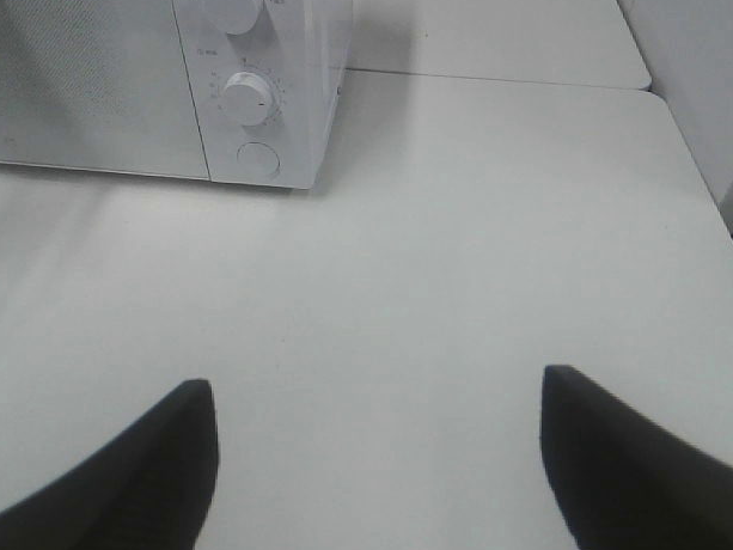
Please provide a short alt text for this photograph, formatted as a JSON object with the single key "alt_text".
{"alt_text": "A pale, mostly empty tabletop with part of an appliance at the upper left and two dark gripper fingers at the lower edge."}
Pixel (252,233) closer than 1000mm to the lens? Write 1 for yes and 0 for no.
1
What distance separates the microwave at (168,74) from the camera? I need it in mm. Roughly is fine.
approximately 449mm
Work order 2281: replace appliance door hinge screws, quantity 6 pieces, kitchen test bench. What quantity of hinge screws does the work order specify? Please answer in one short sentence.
The work order specifies 6 pieces.
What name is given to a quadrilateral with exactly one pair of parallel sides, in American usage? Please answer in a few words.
A trapezoid
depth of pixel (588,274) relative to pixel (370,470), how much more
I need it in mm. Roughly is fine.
approximately 112mm
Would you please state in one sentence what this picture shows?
The picture shows a largely bare, light-coloured surface with part of a grey appliance bearing round dials at the upper left, viewed from above a pair of dark gripper fingers.
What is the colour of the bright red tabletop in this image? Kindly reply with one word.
White
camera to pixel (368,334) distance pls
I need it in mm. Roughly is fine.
approximately 440mm
